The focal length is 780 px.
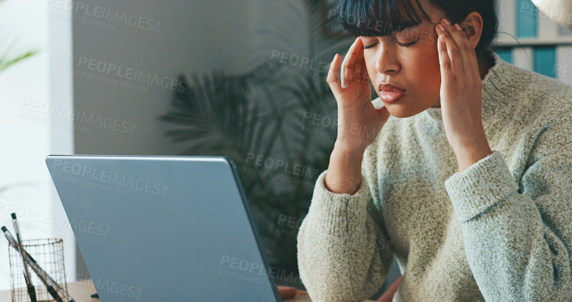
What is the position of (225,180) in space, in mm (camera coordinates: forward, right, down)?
(683, -52, 26)

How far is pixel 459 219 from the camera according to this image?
3.13ft

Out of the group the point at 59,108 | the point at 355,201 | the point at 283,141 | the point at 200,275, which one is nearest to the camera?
the point at 200,275

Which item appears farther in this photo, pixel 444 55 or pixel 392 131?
pixel 392 131

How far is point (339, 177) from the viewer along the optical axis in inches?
47.2

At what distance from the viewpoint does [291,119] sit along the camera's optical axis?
10.3ft

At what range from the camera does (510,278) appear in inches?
36.6

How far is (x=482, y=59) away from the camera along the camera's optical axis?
122 cm

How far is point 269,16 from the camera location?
317cm

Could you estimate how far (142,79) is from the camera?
266cm

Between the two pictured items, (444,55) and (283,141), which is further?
(283,141)

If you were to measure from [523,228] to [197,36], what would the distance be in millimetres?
2180

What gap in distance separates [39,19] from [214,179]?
1.95 meters

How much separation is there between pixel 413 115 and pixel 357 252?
23 centimetres

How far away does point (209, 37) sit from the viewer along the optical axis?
119 inches

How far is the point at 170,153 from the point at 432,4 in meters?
1.84

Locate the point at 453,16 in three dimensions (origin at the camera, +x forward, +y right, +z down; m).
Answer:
(1.12, 0.24, -0.20)

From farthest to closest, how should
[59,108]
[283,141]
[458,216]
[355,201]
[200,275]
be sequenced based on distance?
[283,141] → [59,108] → [355,201] → [458,216] → [200,275]

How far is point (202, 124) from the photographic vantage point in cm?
284

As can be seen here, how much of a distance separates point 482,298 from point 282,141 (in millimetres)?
1932

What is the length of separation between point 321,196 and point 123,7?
1578 millimetres

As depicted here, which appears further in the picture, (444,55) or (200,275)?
(444,55)

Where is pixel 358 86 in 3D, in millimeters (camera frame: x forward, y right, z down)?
(1248, 117, -104)
